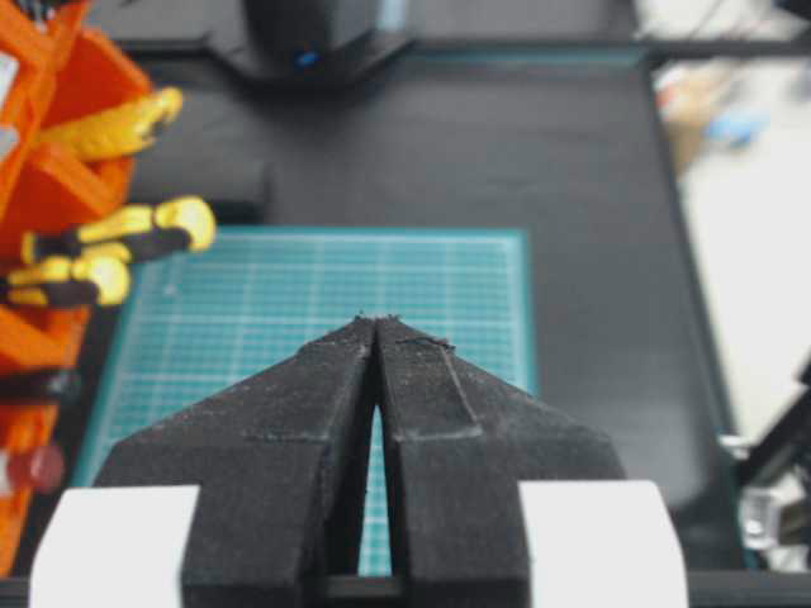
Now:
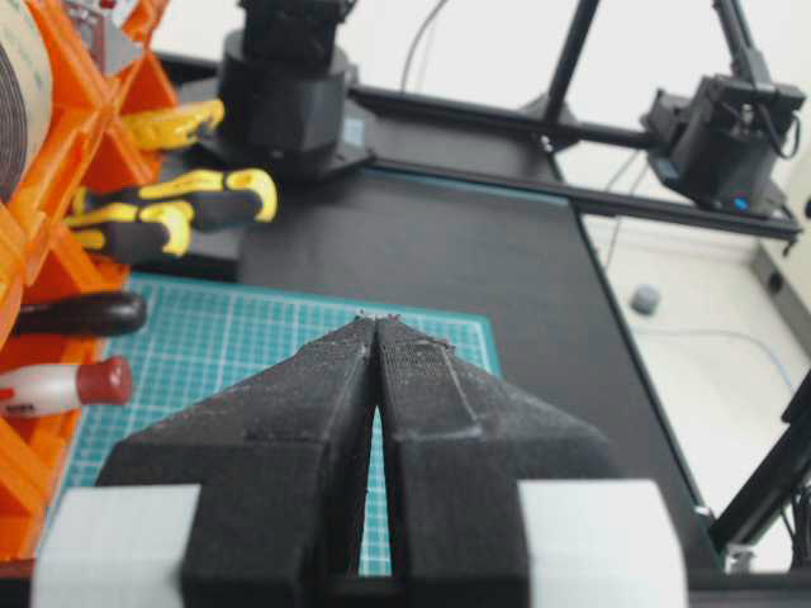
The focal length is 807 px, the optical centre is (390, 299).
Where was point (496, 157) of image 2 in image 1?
[560, 10]
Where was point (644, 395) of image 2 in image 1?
[696, 309]
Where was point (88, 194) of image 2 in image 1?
[33, 237]
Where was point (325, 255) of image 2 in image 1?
[355, 175]
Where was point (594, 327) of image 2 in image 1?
[650, 227]
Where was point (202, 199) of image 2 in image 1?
[132, 237]
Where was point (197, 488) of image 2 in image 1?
on the gripper
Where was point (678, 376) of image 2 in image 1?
out of view
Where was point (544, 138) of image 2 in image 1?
out of view
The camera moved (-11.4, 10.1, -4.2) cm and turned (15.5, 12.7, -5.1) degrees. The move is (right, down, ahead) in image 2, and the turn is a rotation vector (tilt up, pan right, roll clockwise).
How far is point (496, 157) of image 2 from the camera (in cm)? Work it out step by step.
Match in image 1: (560, 10)
Lens distortion: small
Corrected for the turn = (560, 10) rotated by (-15.5, -12.7, 5.1) degrees = (387, 251)
Disparity in x = 387 − 496 = -109 px
Pixels from centre = 387 − 390 = -3 px
Depth = (focal length × move right − pixels from centre × move ahead) ÷ disparity = (807 × (-11.4) − (-3) × (-4.2)) ÷ (-109) = (-9199.8 − 12.6) ÷ (-109) = -9212.4 ÷ (-109) = 84.5 cm
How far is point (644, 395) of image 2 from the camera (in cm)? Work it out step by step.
Match in image 1: (696, 309)
Lens distortion: small
Corrected for the turn = (696, 309) rotated by (-15.5, -12.7, 5.1) degrees = (501, 547)
Disparity in y = 547 − 395 = 152 px
Pixels from centre = 547 − 299 = 248 px
Depth = (focal length × move down − pixels from centre × move ahead) ÷ disparity = (807 × 10.1 − 248 × (-4.2)) ÷ 152 = (8150.7 − (-1041.6)) ÷ 152 = 9192.3 ÷ 152 = 60.5 cm
